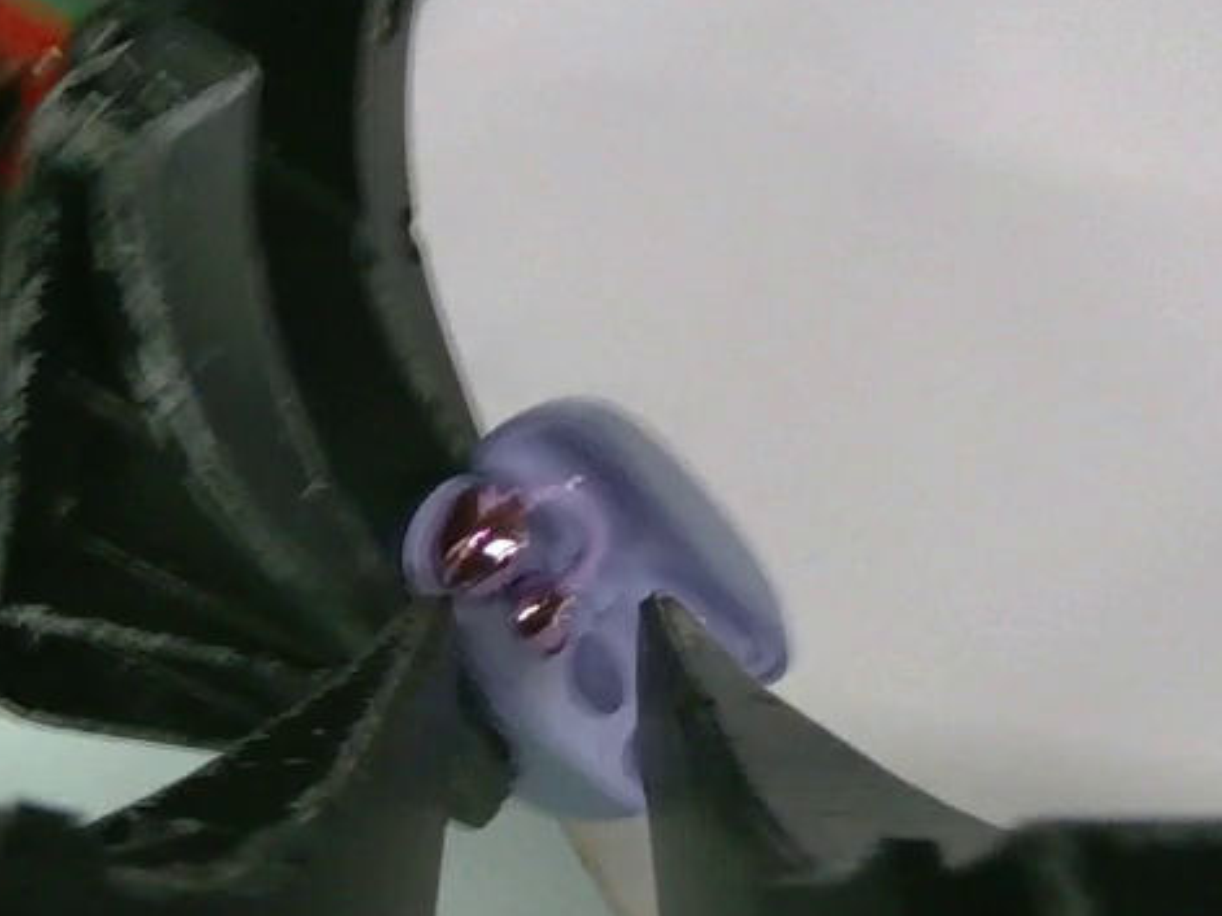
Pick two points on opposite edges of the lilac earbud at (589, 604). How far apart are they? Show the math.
Actual span ≈ 4.4 cm
Opposite edges: (480, 686), (717, 509)
Apparent span = √((717 − 480)² + (686 − 509)²) = 296 px
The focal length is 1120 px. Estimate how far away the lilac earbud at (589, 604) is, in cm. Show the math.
Depth = focal length × actual span / apparent span = 1120 × 4.4 / 296 = 16.6 cm
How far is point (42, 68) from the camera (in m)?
0.101
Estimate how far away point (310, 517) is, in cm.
13.9
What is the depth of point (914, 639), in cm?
60.7
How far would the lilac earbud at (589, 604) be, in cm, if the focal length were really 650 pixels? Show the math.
Depth = focal length × actual span / apparent span = 650 × 4.4 / 296 = 9.7 cm
